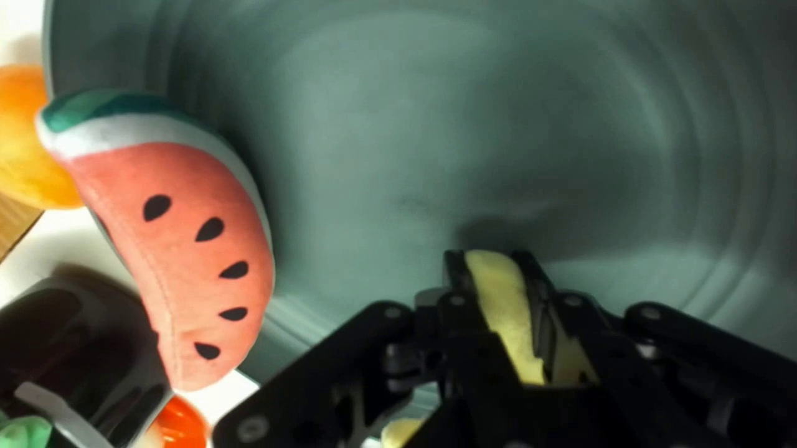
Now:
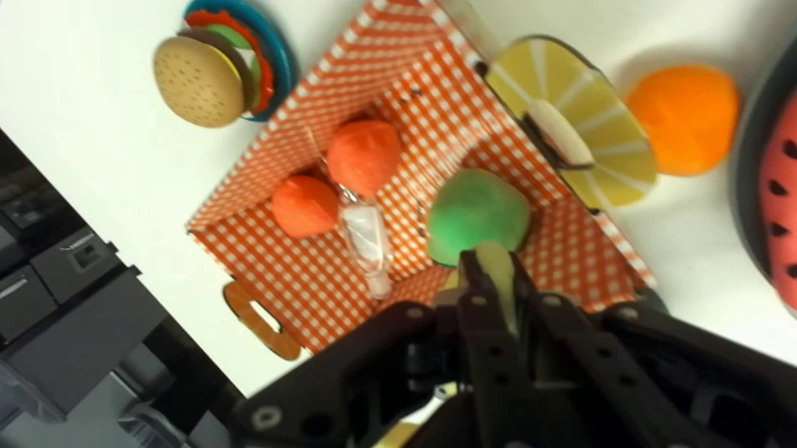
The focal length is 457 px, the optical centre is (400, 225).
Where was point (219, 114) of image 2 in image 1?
out of view
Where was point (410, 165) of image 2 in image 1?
out of view
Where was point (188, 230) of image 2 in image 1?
out of view
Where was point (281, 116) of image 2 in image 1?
out of view
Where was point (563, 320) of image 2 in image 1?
on the gripper
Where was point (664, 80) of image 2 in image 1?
out of view
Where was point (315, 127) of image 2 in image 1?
out of view
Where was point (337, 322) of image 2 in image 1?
out of view
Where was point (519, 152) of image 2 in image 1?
out of view
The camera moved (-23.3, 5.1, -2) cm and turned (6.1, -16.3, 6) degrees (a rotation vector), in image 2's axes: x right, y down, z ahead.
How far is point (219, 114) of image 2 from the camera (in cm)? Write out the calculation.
Match in image 1: out of view, so can't triangulate
Estimated depth ≈ 32.6 cm
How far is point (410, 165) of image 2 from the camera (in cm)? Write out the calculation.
Match in image 1: out of view, so can't triangulate
Estimated depth ≈ 34.9 cm
